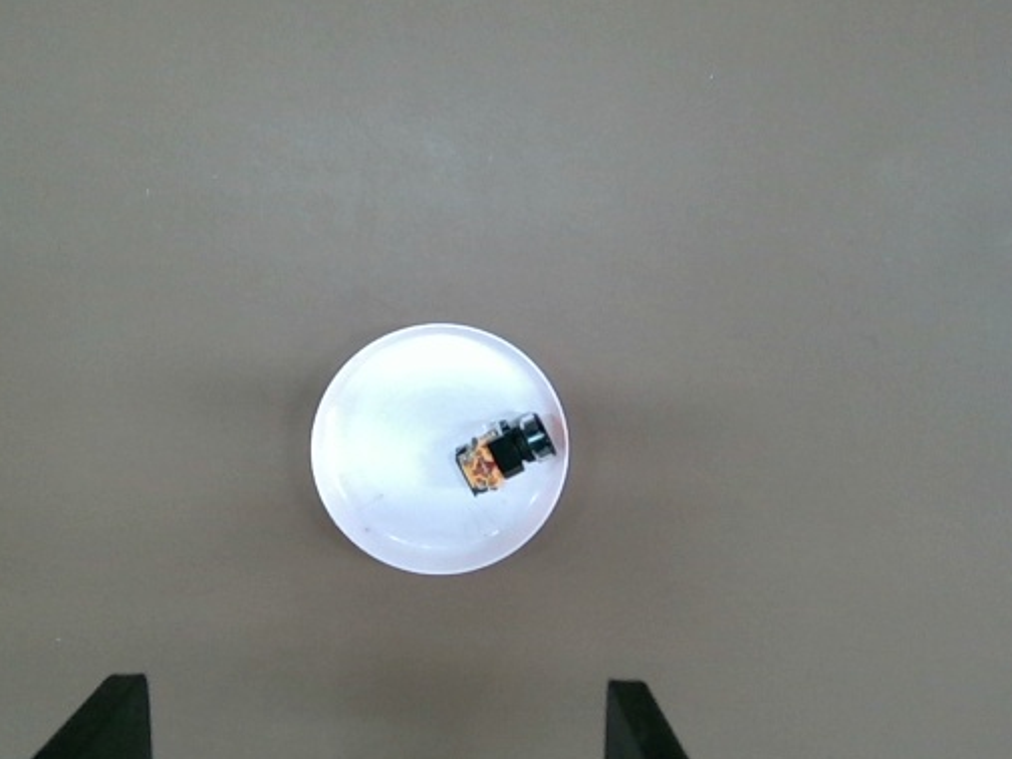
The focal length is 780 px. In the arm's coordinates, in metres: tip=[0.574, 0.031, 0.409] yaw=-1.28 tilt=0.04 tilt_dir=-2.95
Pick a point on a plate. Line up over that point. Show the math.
Plate: pixel (428, 384)
Where the gripper would land: (418, 409)
Error right in the image ≈ 0.008 m
Error up in the image ≈ 0.019 m
Image right, in the arm's axes = (cos(yaw), sin(yaw)) = (cos(-1.28), sin(-1.28)) = (0.287, -0.958)
Image up, in the arm's axes = (-sin(yaw), cos(yaw)) = (0.958, 0.287)
Move = error right · image right + error up · image up = 0.008 · (0.287, -0.958) + 0.019 · (0.958, 0.287) = (0.020, -0.002) m
Target = tip + move = (0.574, 0.031) + (0.020, -0.002) = (0.594, 0.029) m
Length of the move = √(0.020² + (-0.002)²) = 0.02010 m
Lined up to begin with (within 0.02 m)? 0.02010 ≥ 0.02, so no
